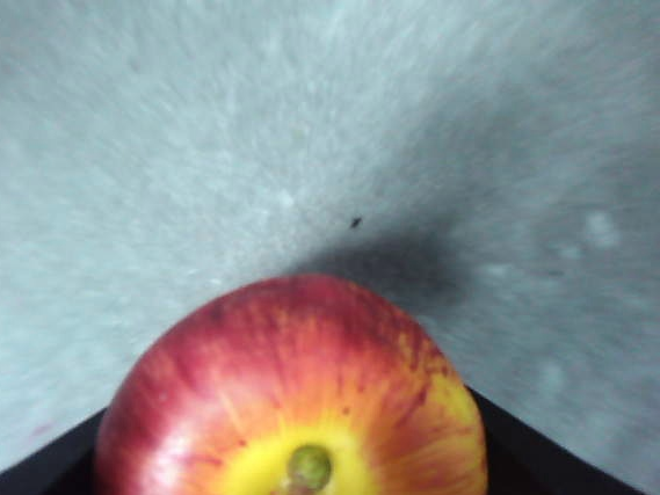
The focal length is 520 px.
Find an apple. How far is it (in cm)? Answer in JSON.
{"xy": [297, 422], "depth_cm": 7.3}
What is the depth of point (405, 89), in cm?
14.4
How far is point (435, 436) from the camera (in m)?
0.08
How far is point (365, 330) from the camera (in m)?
0.08
